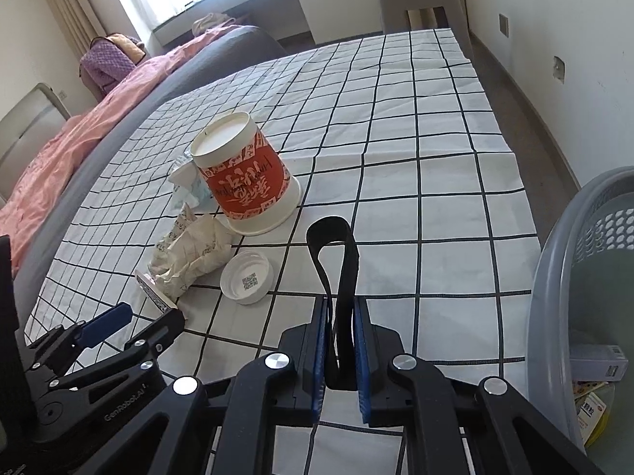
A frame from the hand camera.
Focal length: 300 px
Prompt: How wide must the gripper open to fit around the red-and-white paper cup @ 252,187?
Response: ~58mm

